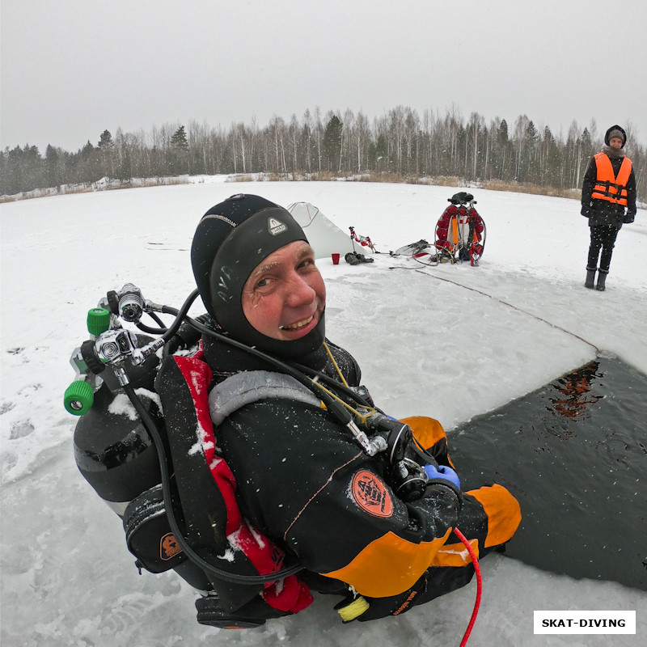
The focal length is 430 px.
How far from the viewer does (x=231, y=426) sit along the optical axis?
3.96ft

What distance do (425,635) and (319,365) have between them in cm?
105

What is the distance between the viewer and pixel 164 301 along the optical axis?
5.00m

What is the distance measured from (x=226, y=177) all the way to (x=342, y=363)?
37.7m

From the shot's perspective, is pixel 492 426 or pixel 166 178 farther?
pixel 166 178

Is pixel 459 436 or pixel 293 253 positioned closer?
pixel 293 253

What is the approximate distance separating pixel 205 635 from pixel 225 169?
2081 inches

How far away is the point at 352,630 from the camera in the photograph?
5.19ft

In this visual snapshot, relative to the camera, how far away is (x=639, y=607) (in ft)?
5.34

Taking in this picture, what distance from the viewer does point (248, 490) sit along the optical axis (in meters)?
1.15

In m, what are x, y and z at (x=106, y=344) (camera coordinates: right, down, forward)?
(-0.59, 0.06, 1.17)

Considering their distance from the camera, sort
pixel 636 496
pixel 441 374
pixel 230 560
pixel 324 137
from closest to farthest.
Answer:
pixel 230 560 → pixel 636 496 → pixel 441 374 → pixel 324 137

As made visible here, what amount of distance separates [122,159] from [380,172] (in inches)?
1285

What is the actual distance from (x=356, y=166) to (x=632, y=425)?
4782 cm

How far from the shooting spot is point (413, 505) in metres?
1.31

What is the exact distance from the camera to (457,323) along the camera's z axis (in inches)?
172

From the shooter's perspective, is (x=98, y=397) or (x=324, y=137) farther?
(x=324, y=137)

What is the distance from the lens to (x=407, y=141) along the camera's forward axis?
49094 mm

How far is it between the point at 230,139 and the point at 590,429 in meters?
58.9

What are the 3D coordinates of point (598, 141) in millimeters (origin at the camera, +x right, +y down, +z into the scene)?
(30617, -20336, 48000)

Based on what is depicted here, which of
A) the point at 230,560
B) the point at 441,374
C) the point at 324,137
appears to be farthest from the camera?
the point at 324,137

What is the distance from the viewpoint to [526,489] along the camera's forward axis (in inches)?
86.7

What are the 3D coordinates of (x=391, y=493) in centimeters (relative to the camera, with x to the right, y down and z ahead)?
(20, 49, 125)
